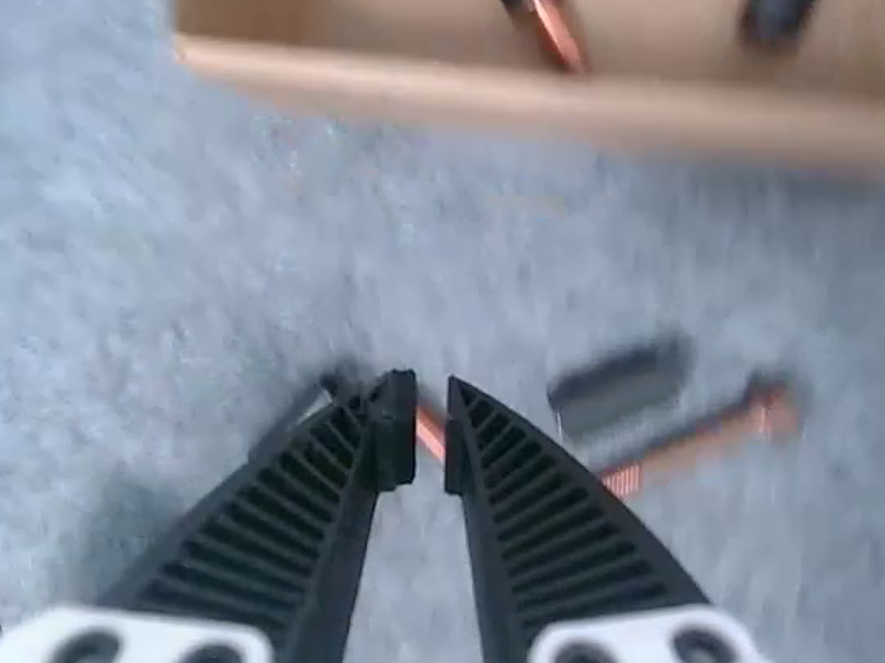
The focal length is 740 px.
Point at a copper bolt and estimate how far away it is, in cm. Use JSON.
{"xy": [767, 413], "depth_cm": 20.6}
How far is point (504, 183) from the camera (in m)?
0.22
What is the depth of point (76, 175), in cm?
23.9
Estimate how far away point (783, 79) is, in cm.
21.2
